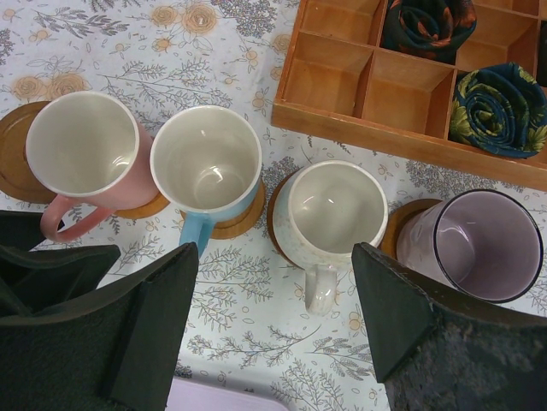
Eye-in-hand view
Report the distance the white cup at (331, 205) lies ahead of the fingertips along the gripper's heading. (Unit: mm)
~143 mm
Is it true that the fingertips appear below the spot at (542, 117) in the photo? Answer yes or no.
yes
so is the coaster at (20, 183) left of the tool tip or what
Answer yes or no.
yes
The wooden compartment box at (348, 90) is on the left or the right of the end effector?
right
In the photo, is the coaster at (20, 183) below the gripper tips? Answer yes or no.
no
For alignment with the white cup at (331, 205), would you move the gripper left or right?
right
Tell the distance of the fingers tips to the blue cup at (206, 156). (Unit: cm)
~19.4 cm
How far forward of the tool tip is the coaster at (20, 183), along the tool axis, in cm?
~15.1 cm
